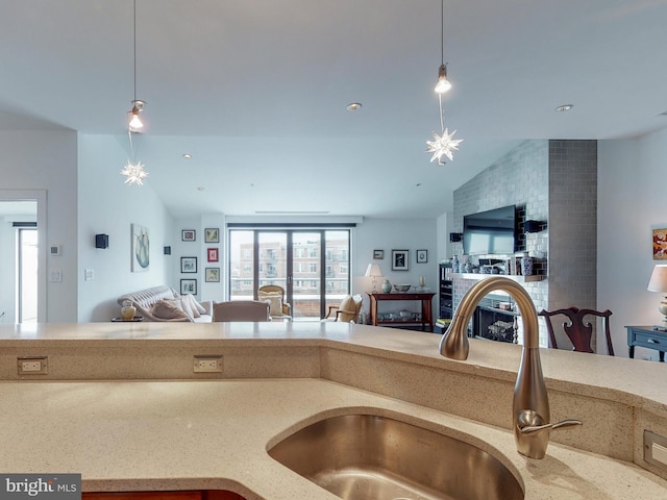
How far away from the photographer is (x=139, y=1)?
5.88ft

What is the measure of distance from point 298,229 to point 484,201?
3.74 metres

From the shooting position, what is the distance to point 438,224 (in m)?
7.55

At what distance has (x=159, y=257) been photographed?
20.5 ft

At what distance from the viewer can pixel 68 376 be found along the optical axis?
51.5 inches

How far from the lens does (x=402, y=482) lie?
1006 mm

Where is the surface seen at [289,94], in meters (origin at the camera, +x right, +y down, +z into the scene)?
(-0.33, -1.17, 2.63)

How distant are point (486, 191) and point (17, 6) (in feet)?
17.5

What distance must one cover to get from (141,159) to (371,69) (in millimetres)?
3934

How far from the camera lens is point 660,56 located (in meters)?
2.21

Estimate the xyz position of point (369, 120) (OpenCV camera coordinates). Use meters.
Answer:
(0.32, -1.15, 3.11)

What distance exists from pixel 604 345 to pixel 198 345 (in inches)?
176

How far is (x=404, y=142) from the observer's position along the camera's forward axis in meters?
4.62

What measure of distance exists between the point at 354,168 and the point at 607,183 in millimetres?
3112

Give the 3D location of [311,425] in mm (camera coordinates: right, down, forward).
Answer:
(-65, 512, 1024)

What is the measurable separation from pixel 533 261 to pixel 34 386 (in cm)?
445

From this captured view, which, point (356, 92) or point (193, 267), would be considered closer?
point (356, 92)

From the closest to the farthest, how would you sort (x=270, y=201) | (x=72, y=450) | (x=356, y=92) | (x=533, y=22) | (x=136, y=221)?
(x=72, y=450), (x=533, y=22), (x=356, y=92), (x=136, y=221), (x=270, y=201)

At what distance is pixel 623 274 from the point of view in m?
3.78

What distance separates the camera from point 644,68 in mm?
2318

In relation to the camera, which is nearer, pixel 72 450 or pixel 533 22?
pixel 72 450

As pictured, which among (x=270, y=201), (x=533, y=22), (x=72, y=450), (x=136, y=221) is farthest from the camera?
(x=270, y=201)

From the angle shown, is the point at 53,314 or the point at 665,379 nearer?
the point at 665,379
